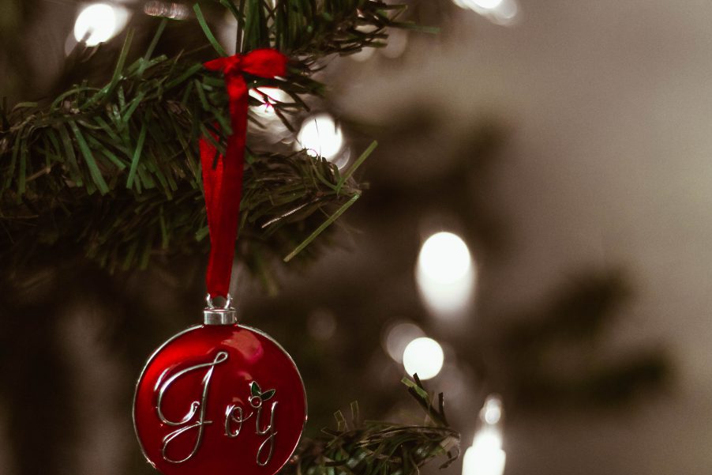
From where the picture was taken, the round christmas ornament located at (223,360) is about 266 millimetres away.
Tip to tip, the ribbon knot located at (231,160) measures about 72 millimetres.
